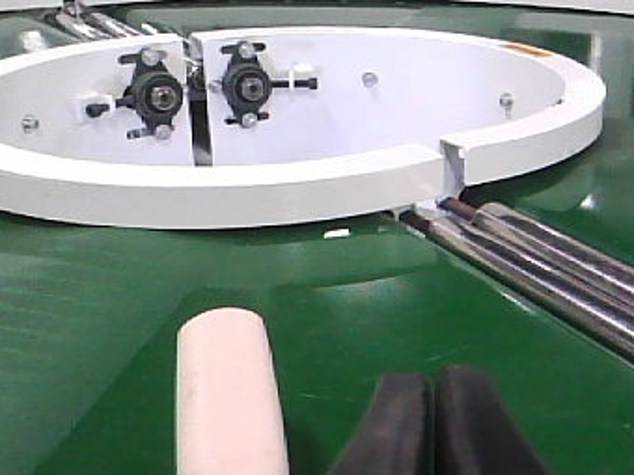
nearer the camera, the broom at pixel <234, 436> or the spot at pixel <105, 269>	broom at pixel <234, 436>
viewer distance to the spot at pixel <472, 211> (inches)	27.0
camera-to-spot at pixel <79, 2> distance (inches)	63.9
3D dist the broom at pixel <234, 436> to the spot at pixel <90, 295> (inches)	10.5
camera-to-spot at pixel <36, 256> distance (inches)	24.8
camera depth of the spot at pixel <41, 407> (inches)	18.3
the spot at pixel <226, 0> behind the spot at pixel <90, 295> (depth) (inches)	46.0
